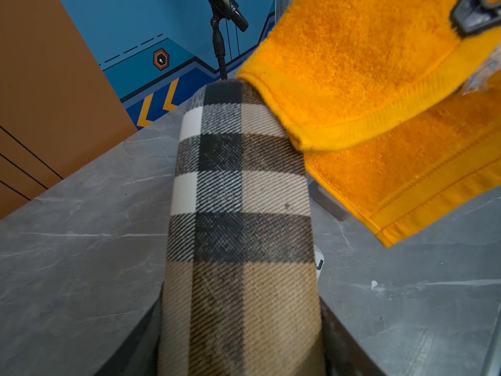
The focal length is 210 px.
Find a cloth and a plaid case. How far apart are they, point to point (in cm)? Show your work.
Cloth: pixel (358, 73), depth ≈ 11.3 cm
Plaid case: pixel (241, 240), depth ≈ 7.0 cm
Offset in the image plane ≈ 9.7 cm
Depth offset = 11.3 - 7.0 = 4.3 cm
Straight-line distance = sqrt(offset in the image plane^2 + depth offset^2) = sqrt(9.7^2 + 4.3^2) = 10.6 cm
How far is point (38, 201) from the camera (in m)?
0.448
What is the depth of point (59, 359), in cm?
28.8
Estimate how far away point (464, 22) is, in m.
0.113
